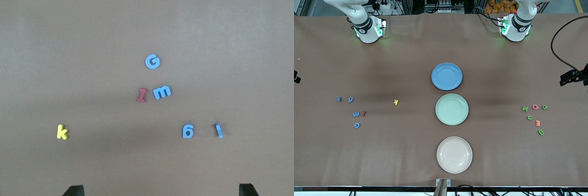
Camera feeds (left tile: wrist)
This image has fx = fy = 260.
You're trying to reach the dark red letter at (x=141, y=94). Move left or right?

left

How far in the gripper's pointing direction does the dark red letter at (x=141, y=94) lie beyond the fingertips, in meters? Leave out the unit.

0.441

